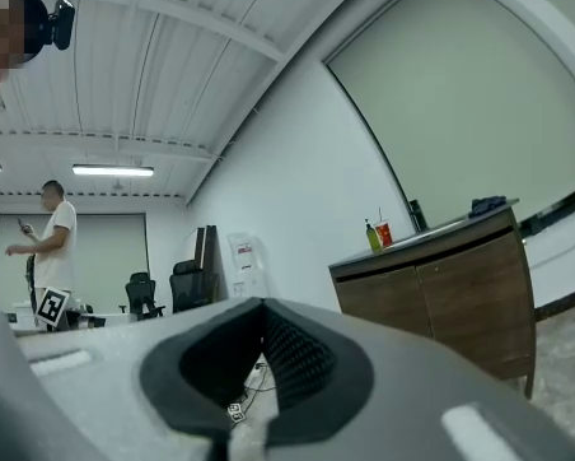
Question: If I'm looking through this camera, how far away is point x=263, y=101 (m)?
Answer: 2.099

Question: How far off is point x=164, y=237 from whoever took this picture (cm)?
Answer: 379.8

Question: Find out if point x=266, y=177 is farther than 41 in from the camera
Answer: Yep.

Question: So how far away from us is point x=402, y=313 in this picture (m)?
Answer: 0.722

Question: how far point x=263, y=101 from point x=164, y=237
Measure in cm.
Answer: 352.8

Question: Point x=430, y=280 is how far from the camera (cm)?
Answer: 64.3

